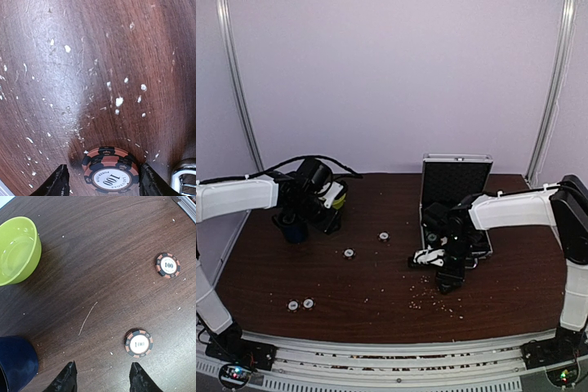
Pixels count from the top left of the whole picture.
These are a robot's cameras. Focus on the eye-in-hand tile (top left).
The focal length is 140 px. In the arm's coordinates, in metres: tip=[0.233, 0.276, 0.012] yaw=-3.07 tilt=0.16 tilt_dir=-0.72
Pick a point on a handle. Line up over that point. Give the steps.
Handle: pixel (191, 171)
Spot straight below the gripper: (103, 171)
Gap right in the picture: about 0.061 m
Gap up in the picture: about 0.011 m
Picture right, in the arm's axes = (cos(yaw), sin(yaw)) = (cos(-3.07), sin(-3.07)) = (-0.997, -0.072)
Picture up, in the arm's axes = (-sin(yaw), cos(yaw)) = (0.072, -0.997)
Move = gap right * picture right + gap up * picture up = 0.061 * (-0.997, -0.072) + 0.011 * (0.072, -0.997) = (-0.060, -0.015) m
New position = tip + move = (0.233, 0.276) + (-0.060, -0.015) = (0.173, 0.261) m
Length of the move = sqrt((-0.060)^2 + (-0.015)^2) = 0.062 m
Already lined up (within 0.02 m)? 0.062 >= 0.02, so no
